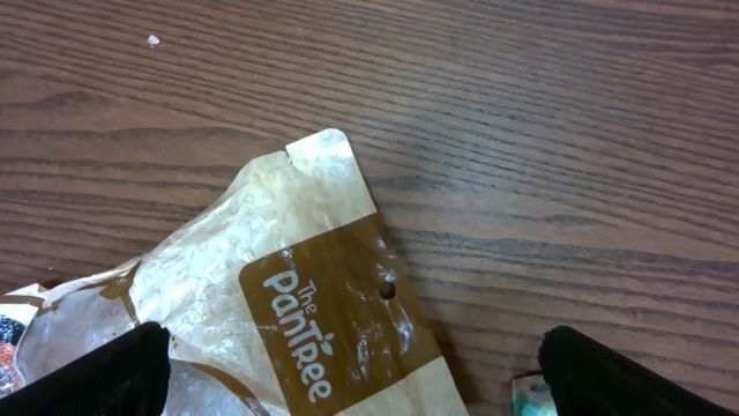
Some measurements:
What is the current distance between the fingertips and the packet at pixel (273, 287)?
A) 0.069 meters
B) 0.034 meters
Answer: A)
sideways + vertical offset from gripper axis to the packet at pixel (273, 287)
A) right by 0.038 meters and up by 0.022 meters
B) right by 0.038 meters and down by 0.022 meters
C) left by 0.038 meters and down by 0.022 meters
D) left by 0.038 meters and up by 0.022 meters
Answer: C)
